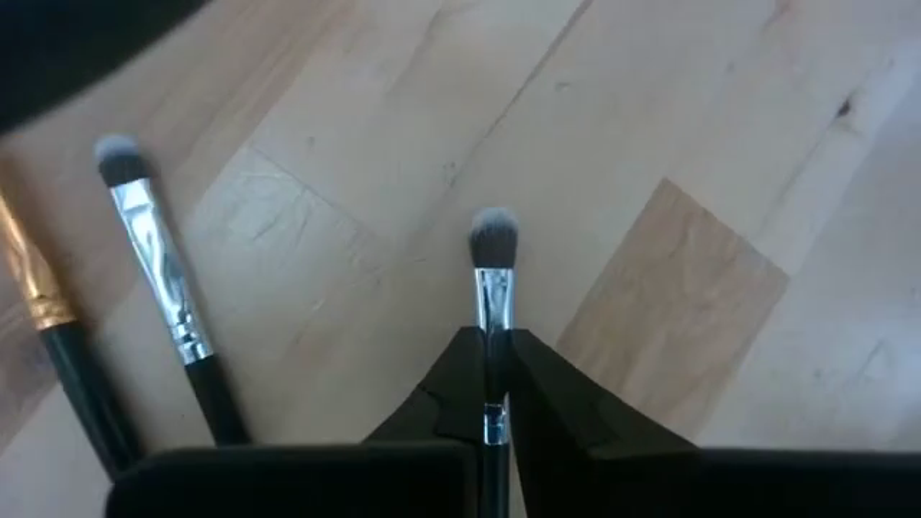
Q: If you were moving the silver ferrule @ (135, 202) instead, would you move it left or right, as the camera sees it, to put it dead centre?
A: Right.
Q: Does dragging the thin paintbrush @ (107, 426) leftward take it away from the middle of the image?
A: Yes.
